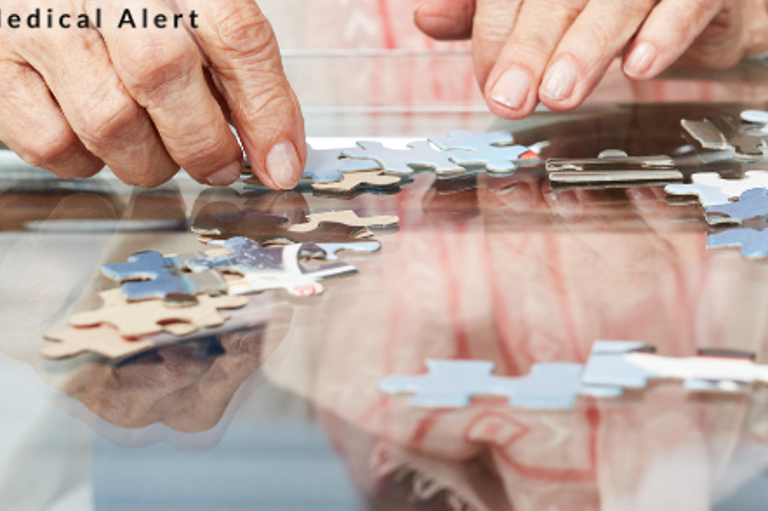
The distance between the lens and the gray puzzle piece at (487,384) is 27 centimetres.
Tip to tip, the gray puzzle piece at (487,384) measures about 5 centimetres.
